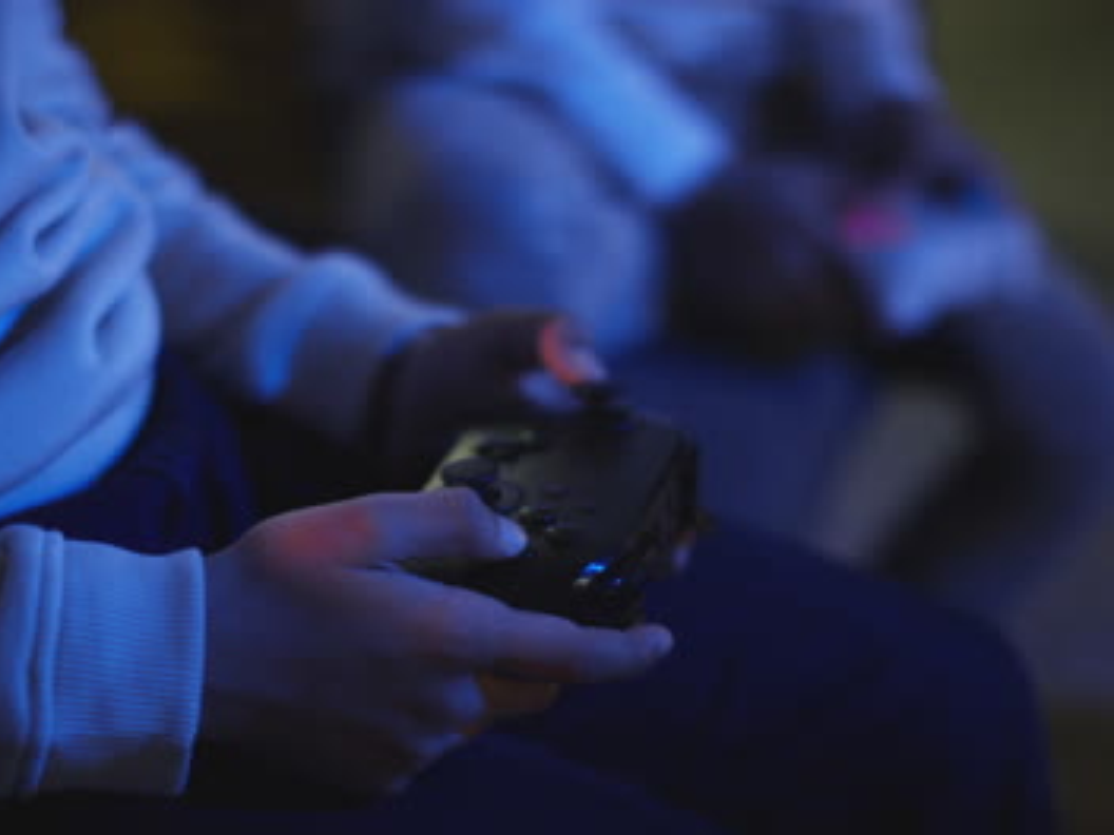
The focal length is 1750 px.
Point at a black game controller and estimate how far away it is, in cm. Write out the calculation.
Location: (577, 510)
Edges: (409, 567), (694, 488)
Size in pixels = √((694 - 409)² + (567 - 488)²) = 296 px
Real size ≈ 10.5 cm
Depth = focal length · real size / size in pixels = 1750 · 10.5 / 296 = 62.1 cm
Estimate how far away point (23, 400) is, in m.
0.578
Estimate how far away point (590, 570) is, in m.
0.574
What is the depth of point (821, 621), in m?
0.745
